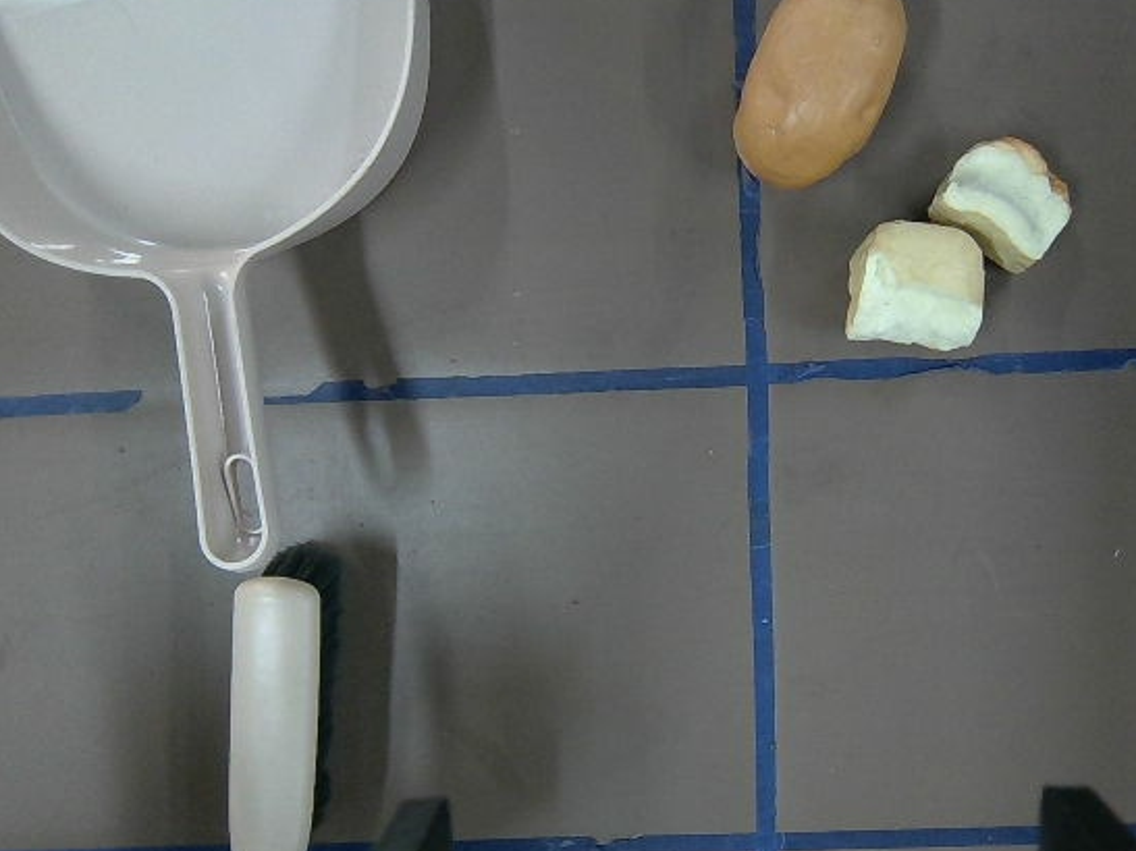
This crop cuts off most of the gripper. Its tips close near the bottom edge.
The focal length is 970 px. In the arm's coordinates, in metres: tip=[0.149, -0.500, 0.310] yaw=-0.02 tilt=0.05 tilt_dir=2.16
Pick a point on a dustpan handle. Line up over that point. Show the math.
Dustpan handle: pixel (221, 393)
Where the gripper would land: (713, 542)
Gap right in the picture ~ -0.202 m
Gap up in the picture ~ 0.077 m
Picture right, in the arm's axes = (cos(yaw), sin(yaw)) = (cos(-0.02), sin(-0.02)) = (1.000, -0.020)
Picture up, in the arm's axes = (-sin(yaw), cos(yaw)) = (0.020, 1.000)
Move = gap right * picture right + gap up * picture up = -0.202 * (1.000, -0.020) + 0.077 * (0.020, 1.000) = (-0.200, 0.081) m
New position = tip + move = (0.149, -0.500) + (-0.200, 0.081) = (-0.051, -0.419) m
Distance to move = sqrt((-0.200)**2 + 0.081**2) = 0.216 m
Already lined up (within 0.02 m)? 0.216 >= 0.02, so no
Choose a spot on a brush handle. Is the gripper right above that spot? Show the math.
Brush handle: pixel (277, 611)
Where the gripper would land: (713, 542)
Gap right in the picture ~ -0.194 m
Gap up in the picture ~ -0.019 m
Picture right, in the arm's axes = (cos(yaw), sin(yaw)) = (cos(-0.02), sin(-0.02)) = (1.000, -0.020)
Picture up, in the arm's axes = (-sin(yaw), cos(yaw)) = (0.020, 1.000)
Move = gap right * picture right + gap up * picture up = -0.194 * (1.000, -0.020) + (-0.019) * (0.020, 1.000) = (-0.194, -0.015) m
New position = tip + move = (0.149, -0.500) + (-0.194, -0.015) = (-0.045, -0.515) m
Distance to move = sqrt((-0.194)**2 + (-0.015)**2) = 0.195 m
Lined up (within 0.02 m)? 0.195 >= 0.02, so no
